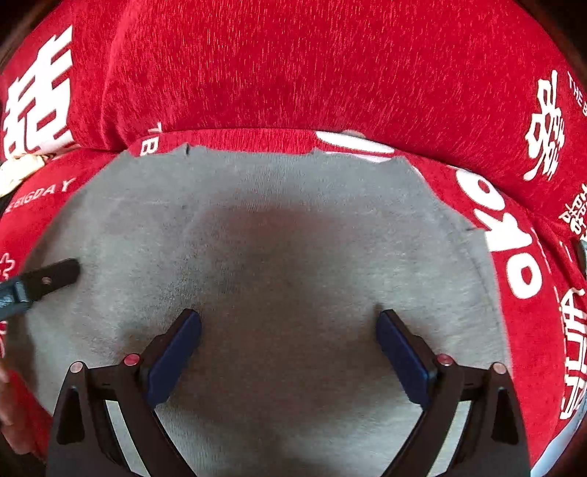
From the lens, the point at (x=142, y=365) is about 6.4 cm away.
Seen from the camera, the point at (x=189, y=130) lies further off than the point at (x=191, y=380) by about 12.3 cm.
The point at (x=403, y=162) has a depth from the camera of 19.2 cm.
